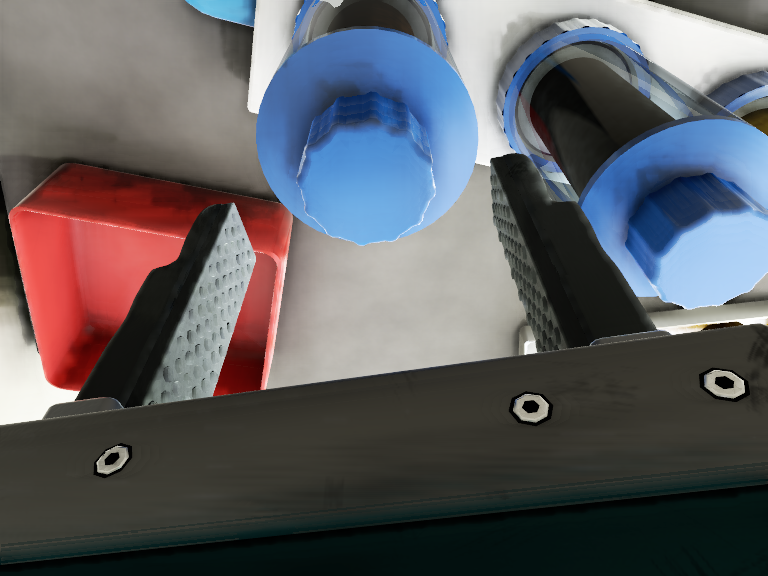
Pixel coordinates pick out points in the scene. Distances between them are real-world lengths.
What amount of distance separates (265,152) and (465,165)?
0.227ft

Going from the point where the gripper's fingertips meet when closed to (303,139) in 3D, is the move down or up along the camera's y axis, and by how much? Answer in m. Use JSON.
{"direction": "up", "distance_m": 0.027}

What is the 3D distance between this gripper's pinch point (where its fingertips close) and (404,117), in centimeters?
3.1

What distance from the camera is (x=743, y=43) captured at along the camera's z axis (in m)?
0.301

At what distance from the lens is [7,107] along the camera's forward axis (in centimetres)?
35.7

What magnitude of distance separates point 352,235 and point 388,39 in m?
0.060

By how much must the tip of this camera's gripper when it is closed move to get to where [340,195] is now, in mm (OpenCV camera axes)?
(-8, -6, 8)

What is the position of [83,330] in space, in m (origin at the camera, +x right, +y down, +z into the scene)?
(-0.265, 0.038, 0.467)

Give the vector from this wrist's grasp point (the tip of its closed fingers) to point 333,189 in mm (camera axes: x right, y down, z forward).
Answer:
(-10, -7, 7)

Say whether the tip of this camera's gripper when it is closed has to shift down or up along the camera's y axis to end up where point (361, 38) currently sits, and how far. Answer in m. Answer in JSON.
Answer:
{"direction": "up", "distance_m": 0.053}

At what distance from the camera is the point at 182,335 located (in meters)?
0.108

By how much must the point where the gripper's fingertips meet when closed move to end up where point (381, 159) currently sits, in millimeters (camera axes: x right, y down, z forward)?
(4, -15, 2)

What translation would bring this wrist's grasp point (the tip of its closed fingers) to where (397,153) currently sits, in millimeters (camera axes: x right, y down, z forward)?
(9, -17, 1)

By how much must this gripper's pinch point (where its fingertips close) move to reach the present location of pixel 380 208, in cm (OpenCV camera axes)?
(0.4, -0.2, 1.1)

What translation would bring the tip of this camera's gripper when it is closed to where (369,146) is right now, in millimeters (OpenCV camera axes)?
(1, -18, -1)

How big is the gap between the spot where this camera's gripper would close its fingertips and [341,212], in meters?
0.014

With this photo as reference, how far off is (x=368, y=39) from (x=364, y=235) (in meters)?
0.059

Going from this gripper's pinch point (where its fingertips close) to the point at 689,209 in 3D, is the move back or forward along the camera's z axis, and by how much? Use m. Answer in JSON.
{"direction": "forward", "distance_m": 0.022}

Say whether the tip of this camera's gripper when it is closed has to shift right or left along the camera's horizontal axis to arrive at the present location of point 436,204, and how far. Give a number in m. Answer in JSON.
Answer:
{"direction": "right", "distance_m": 0.024}

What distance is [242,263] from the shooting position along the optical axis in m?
0.148
